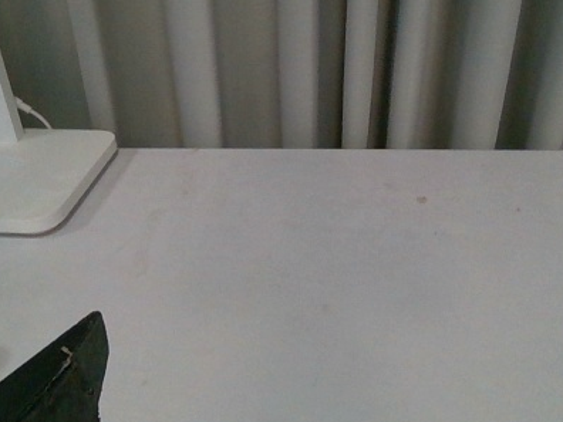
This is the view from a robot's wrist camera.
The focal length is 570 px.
What distance separates pixel (555, 310) from the camera?
~356 mm.
What distance separates pixel (269, 337) from the camera?
~345 mm.
What distance separates pixel (272, 107) from the camera?
~611 mm.
What distance separates pixel (312, 252) from the camera?
~419 mm.
What distance separates pixel (147, 7) from the camera?
~561 mm.
What distance separates pixel (209, 405) from the camera?
~303 mm.
Along the viewing direction, how far away is pixel (145, 394)?
~311 mm.
How far would I have to move to get from pixel (145, 394) to pixel (272, 107) in a straight line?
~373 mm.
